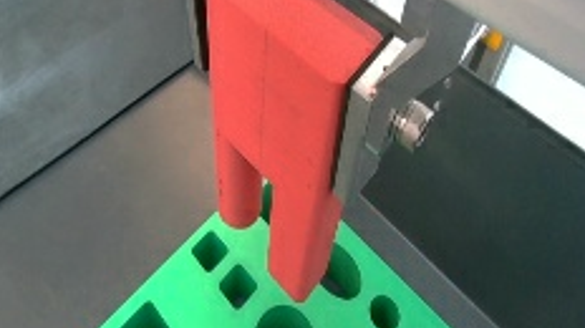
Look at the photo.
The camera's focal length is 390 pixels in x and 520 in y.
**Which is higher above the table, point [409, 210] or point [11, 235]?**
Point [409, 210]

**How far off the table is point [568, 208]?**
About 110 mm

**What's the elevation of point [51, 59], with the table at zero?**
About 58 mm

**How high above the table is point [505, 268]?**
About 45 mm

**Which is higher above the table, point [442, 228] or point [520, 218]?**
Point [520, 218]

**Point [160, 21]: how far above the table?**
About 42 mm

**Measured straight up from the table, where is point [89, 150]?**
About 0 mm

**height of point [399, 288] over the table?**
About 49 mm

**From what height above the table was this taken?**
About 369 mm

